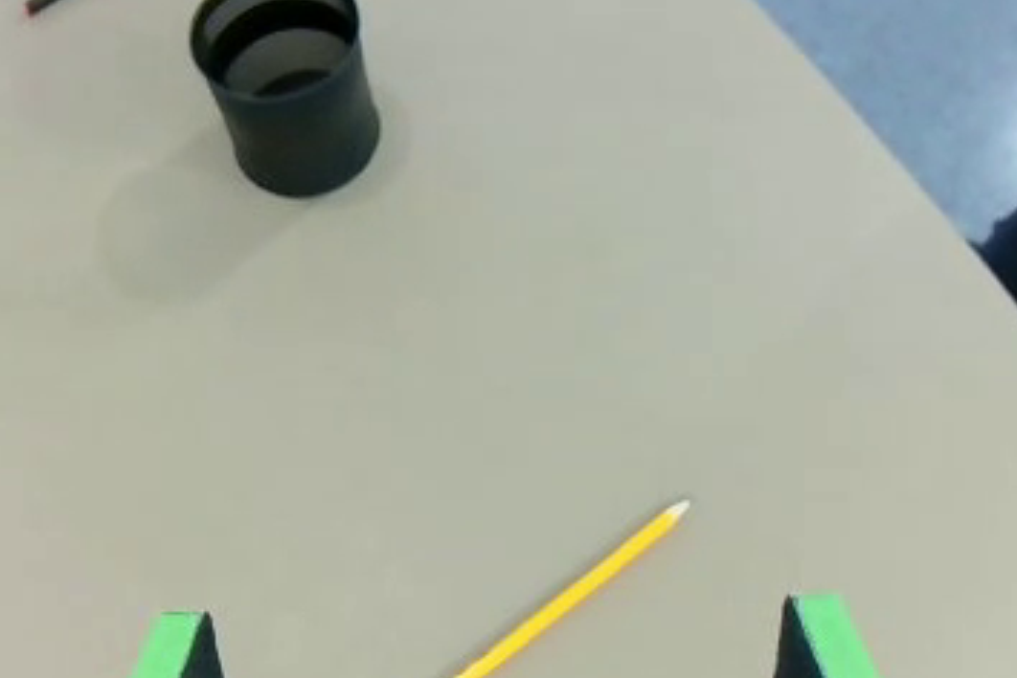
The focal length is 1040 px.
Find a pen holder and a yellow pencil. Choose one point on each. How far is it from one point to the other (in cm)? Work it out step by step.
Pen holder: at (274, 35), depth ≈ 52.7 cm
Yellow pencil: at (665, 521), depth ≈ 48.5 cm
Difference in the image plane ≈ 31.4 cm
Depth difference = 52.7 − 48.5 = 4.2 cm
Distance = √(difference in the image plane² + depth difference²) = √(31.4² + 4.2²) = 31.7 cm
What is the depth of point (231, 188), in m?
0.56
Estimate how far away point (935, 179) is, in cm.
160.5
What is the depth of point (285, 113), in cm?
47.8
